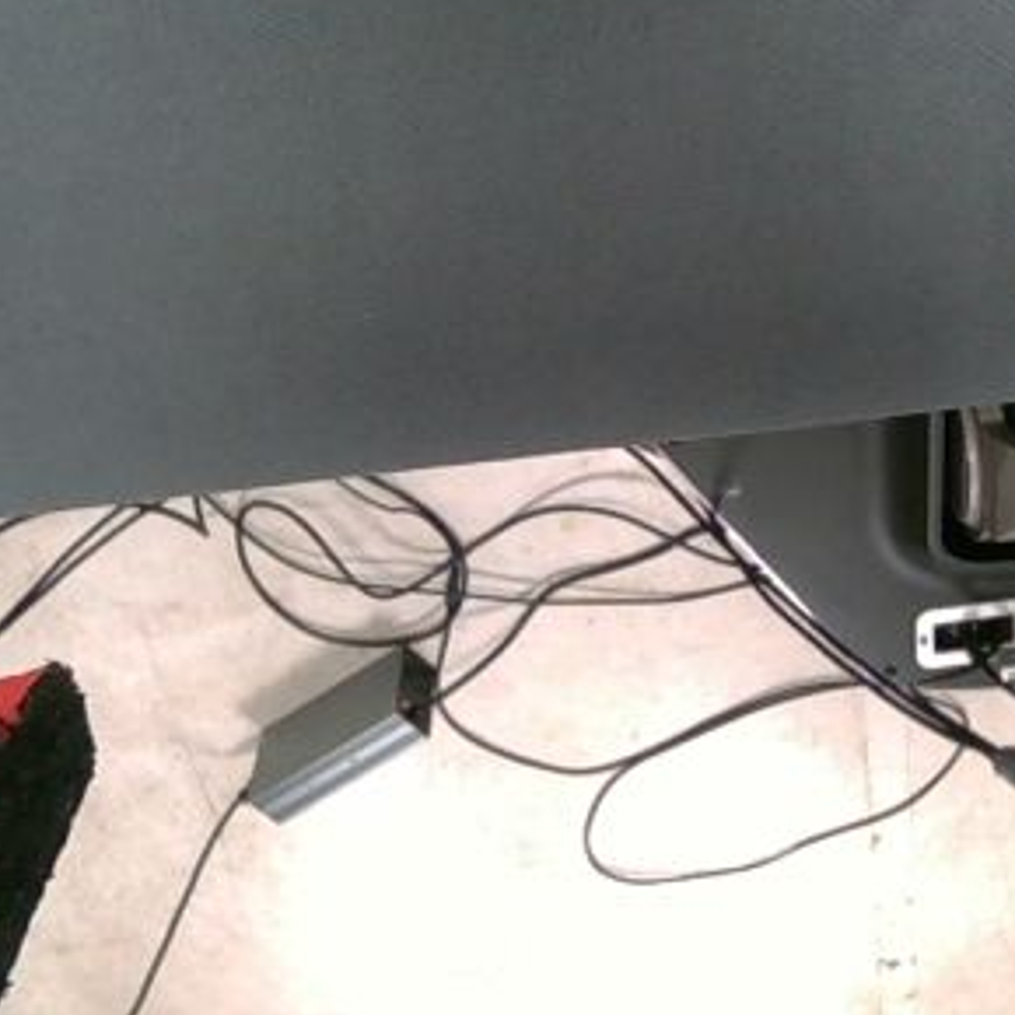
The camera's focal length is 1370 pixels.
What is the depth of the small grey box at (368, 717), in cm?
138.3
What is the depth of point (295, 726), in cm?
140.1
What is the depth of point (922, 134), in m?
0.18
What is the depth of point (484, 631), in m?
1.38
